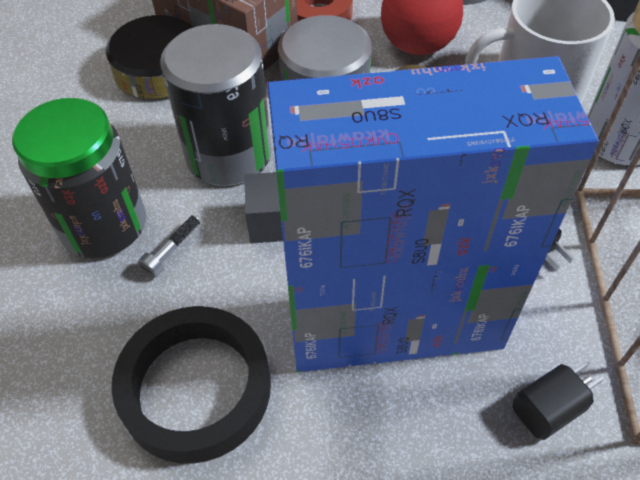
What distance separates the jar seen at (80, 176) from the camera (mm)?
456 mm

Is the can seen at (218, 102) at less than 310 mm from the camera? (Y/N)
N

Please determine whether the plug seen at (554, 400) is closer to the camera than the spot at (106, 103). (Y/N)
Y

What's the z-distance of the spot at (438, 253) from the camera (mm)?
370 mm

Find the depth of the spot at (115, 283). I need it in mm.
516 mm

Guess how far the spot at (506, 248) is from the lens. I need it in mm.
373 mm

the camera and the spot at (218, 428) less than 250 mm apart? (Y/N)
N

